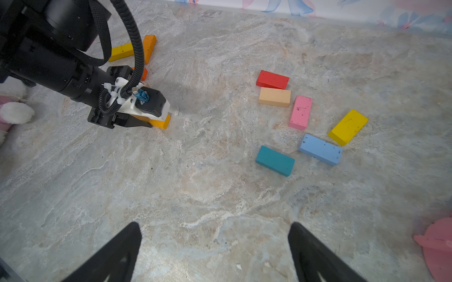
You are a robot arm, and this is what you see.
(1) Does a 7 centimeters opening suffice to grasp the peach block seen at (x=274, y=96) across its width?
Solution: yes
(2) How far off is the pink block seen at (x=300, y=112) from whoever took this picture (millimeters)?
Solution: 301 millimeters
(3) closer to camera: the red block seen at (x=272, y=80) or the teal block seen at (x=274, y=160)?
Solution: the teal block
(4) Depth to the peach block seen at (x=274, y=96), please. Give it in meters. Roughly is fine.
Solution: 0.32 meters
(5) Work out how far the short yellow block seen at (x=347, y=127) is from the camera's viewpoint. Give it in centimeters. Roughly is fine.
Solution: 28 centimeters
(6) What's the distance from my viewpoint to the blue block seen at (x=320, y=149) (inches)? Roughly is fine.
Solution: 11 inches
